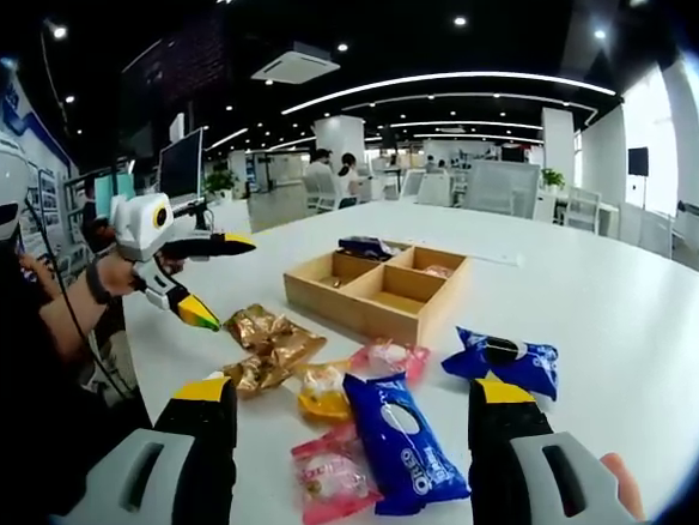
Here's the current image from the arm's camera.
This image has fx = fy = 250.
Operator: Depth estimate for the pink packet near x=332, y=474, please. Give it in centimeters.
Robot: 10.9 cm
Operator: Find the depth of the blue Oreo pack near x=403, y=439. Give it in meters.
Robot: 0.119 m
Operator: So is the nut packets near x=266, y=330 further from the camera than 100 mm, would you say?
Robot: yep
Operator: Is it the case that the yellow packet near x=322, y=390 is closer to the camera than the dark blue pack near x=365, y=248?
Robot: yep
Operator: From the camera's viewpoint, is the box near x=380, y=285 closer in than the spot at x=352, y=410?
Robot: nope
